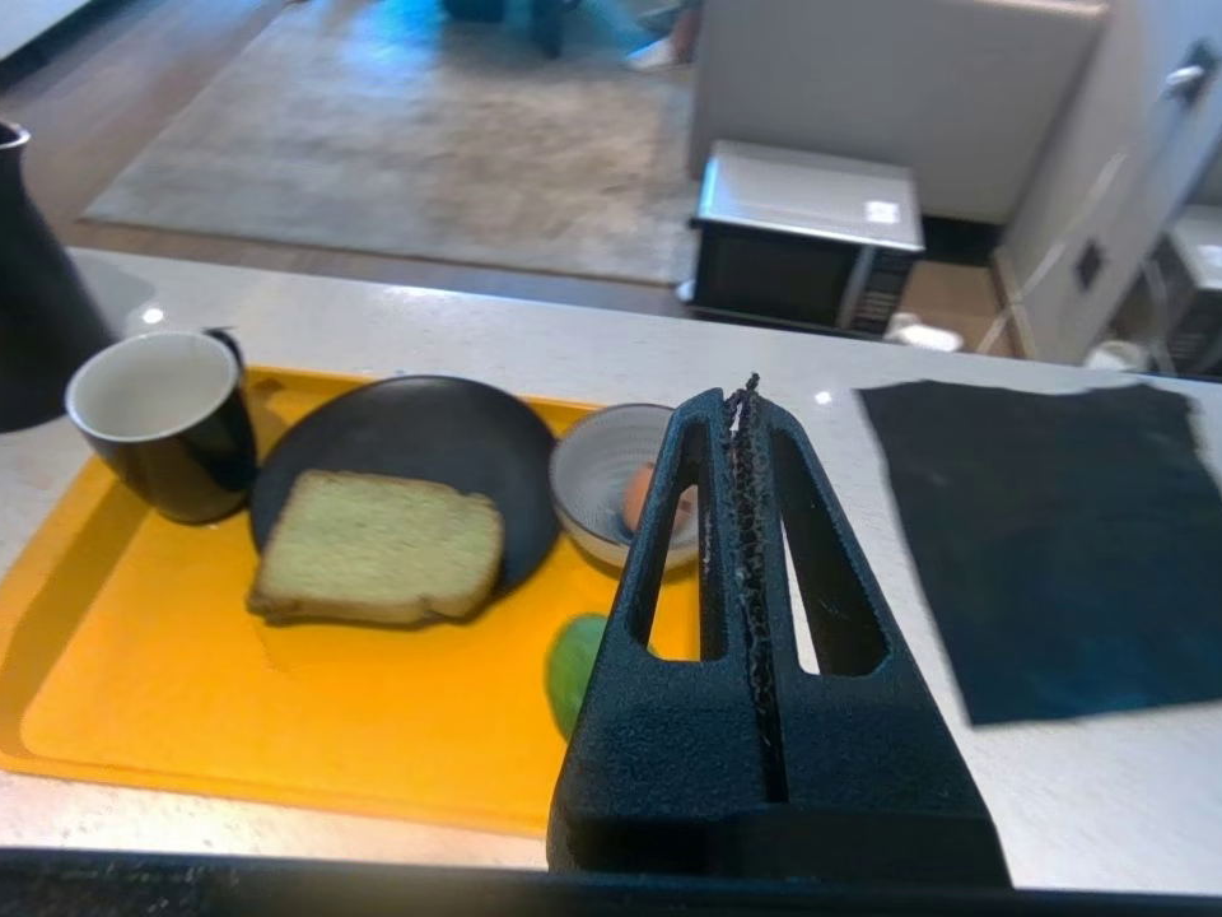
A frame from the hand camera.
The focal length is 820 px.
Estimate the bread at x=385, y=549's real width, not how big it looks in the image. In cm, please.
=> 13.6 cm
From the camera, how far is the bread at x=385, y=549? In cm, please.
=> 48.4 cm
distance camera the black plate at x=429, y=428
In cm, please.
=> 57.4 cm
